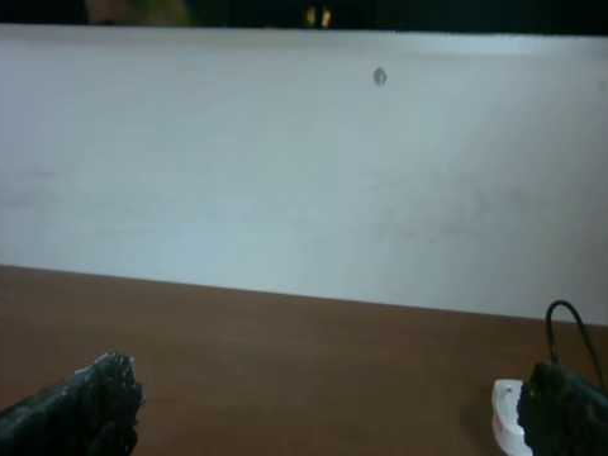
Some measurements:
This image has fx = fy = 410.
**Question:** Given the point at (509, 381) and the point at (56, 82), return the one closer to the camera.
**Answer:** the point at (509, 381)

